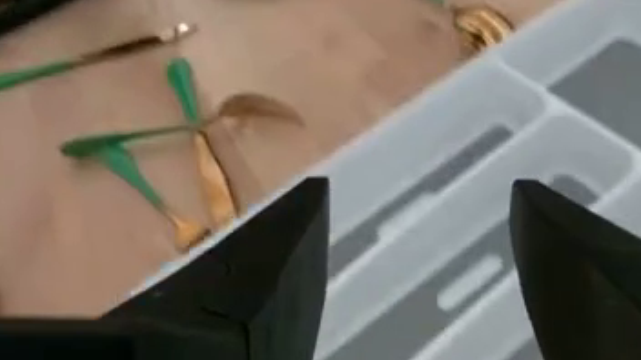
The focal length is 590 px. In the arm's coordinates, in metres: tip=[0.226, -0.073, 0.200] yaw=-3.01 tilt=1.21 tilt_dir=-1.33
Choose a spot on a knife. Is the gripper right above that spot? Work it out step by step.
Knife: pixel (215, 184)
Where the gripper would land: below the image
Gap right in the image ≈ -0.183 m
Gap up in the image ≈ 0.201 m
Image right, in the arm's axes = (cos(yaw), sin(yaw)) = (cos(-3.01), sin(-3.01)) = (-0.991, -0.131)
Image up, in the arm's axes = (-sin(yaw), cos(yaw)) = (0.131, -0.991)
Move = gap right × image right + gap up × image up = -0.183 × (-0.991, -0.131) + 0.201 × (0.131, -0.991) = (0.208, -0.175) m
Goal = tip + move = (0.226, -0.073) + (0.208, -0.175) = (0.434, -0.248) m
Length of the move = √(0.208² + (-0.175)²) = 0.272 m
Lined up (within 0.02 m)? 0.272 ≥ 0.02, so no
